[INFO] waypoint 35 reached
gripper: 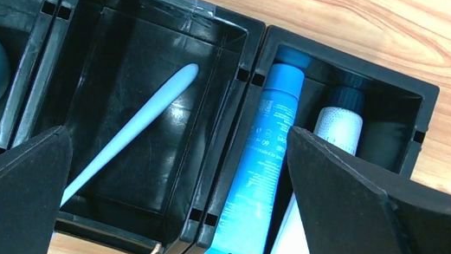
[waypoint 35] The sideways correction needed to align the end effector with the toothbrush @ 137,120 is 2.5 centimeters to the left.
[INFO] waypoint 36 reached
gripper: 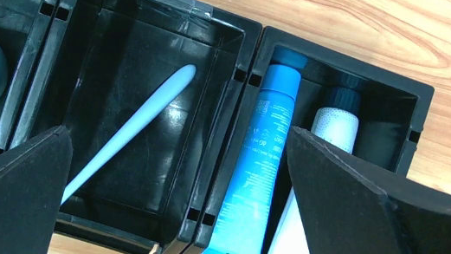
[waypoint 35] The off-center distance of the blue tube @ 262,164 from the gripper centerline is 6.4 centimeters to the right.
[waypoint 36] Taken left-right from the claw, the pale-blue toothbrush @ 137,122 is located 2.5 centimeters to the left.
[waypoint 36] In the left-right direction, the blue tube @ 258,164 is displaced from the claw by 6.2 centimeters to the right.
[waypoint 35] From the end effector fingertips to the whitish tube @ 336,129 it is 17.6 centimeters.
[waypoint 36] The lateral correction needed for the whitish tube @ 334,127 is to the right.
